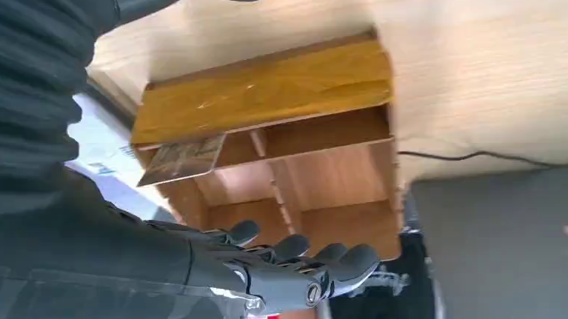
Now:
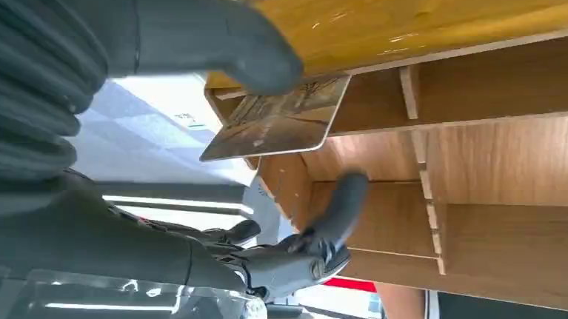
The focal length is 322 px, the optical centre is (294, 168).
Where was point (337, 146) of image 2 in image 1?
[224, 179]
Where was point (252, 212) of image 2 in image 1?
hidden
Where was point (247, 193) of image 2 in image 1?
hidden
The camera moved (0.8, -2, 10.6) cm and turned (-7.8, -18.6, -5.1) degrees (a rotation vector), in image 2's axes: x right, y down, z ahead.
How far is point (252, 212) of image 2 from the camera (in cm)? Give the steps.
In image 1: hidden, so can't triangulate
Depth ≈ 386.0 cm
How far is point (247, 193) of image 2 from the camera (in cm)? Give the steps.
In image 1: hidden, so can't triangulate
Depth ≈ 397.3 cm
